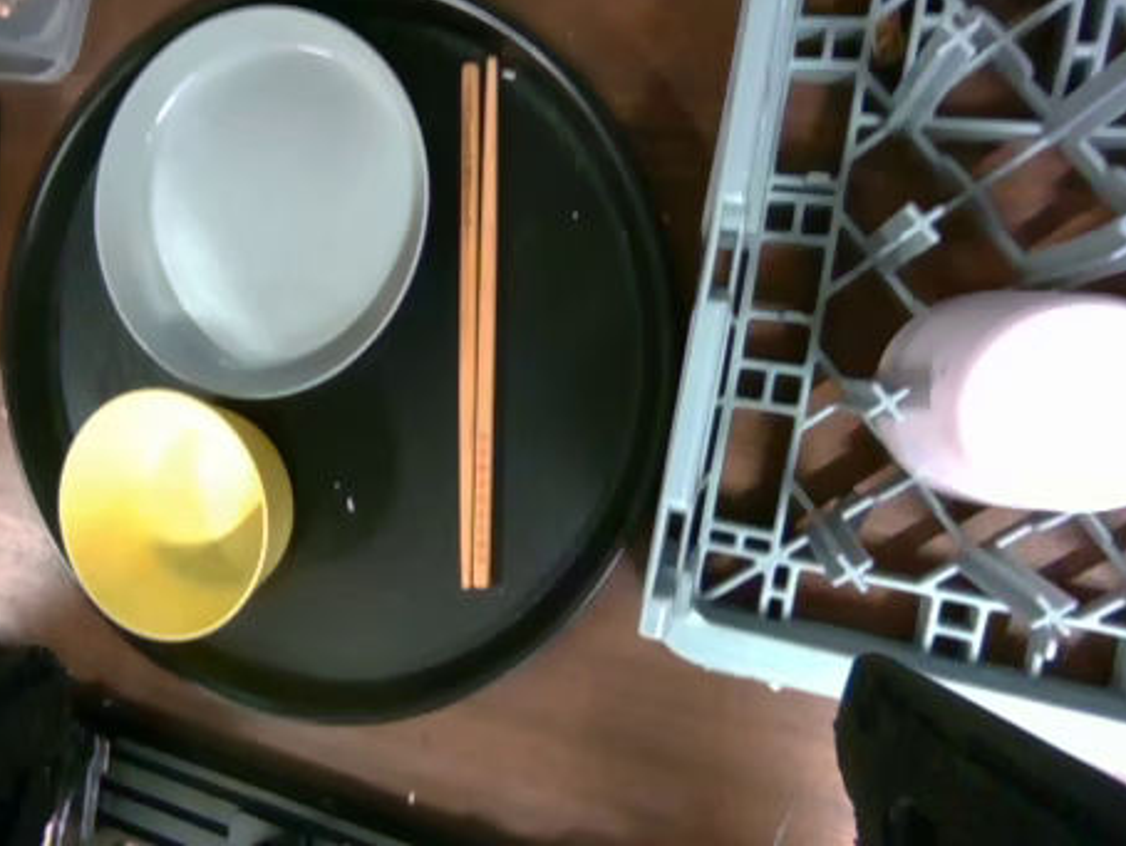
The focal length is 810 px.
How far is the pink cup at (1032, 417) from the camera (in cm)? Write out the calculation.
Actual size ≈ 6.1 cm
Opposite edges: (1032, 291), (1032, 509)
Size in the image = 509 - 291 = 218 px
Depth = focal length · actual size / size in the image = 810 · 6.1 / 218 = 22.7 cm
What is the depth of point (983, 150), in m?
0.304
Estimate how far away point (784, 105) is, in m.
0.326
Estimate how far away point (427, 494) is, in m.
0.388
